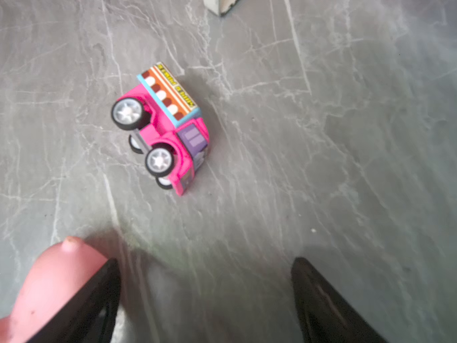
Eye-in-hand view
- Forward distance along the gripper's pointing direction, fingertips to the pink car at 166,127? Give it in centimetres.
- Still 2.5 centimetres.
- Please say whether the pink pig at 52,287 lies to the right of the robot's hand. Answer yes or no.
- No
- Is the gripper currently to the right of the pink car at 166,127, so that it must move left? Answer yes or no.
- Yes
